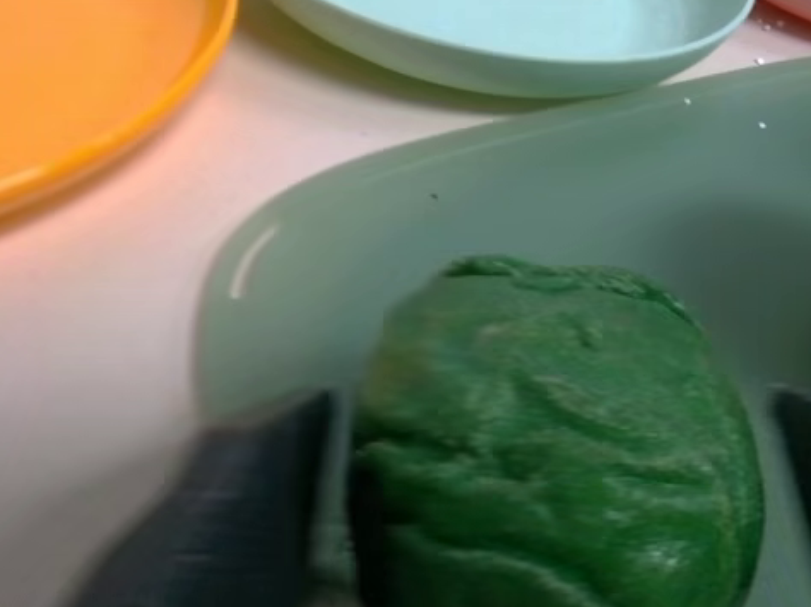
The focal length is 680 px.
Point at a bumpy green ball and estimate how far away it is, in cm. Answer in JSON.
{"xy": [555, 469], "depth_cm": 7.5}
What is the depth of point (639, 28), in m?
0.247
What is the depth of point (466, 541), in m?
0.074
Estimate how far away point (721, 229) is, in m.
0.183
